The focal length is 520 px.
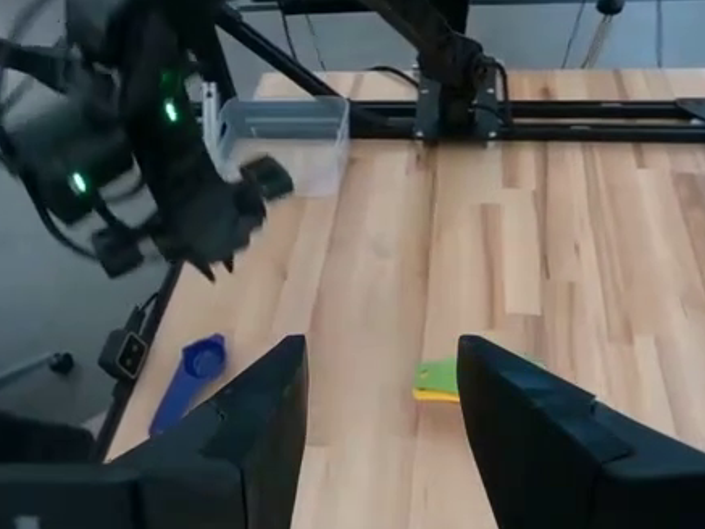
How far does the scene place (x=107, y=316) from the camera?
1.728 m

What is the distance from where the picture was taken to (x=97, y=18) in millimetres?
325

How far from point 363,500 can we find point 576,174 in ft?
1.751

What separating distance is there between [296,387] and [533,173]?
74.4cm

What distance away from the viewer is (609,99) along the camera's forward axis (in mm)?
842

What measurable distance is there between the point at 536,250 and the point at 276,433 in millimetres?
657

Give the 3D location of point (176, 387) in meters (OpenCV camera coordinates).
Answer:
(-0.199, 0.140, 0.585)

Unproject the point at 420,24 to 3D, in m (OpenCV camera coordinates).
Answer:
(0.077, -0.275, 0.601)

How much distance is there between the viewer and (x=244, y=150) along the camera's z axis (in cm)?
84.8

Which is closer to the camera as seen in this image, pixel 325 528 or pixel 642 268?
pixel 325 528

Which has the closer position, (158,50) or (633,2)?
(158,50)

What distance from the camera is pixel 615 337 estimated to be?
59.6cm

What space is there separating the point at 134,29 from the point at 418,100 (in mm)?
577

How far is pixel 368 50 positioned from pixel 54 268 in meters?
1.483

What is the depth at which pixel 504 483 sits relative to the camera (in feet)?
0.279

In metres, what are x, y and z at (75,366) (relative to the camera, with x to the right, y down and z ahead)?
(-0.880, 0.325, 1.622)

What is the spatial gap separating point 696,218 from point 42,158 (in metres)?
0.740

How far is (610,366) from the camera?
576 millimetres

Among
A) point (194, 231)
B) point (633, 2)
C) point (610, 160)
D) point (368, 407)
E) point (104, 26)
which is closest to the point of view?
point (104, 26)

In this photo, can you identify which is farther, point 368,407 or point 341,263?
point 341,263

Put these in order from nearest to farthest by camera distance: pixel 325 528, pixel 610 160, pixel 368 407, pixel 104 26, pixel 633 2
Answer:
pixel 104 26
pixel 325 528
pixel 368 407
pixel 610 160
pixel 633 2

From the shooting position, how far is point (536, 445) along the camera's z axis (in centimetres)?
7.5

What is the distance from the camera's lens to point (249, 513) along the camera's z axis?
2.42 inches
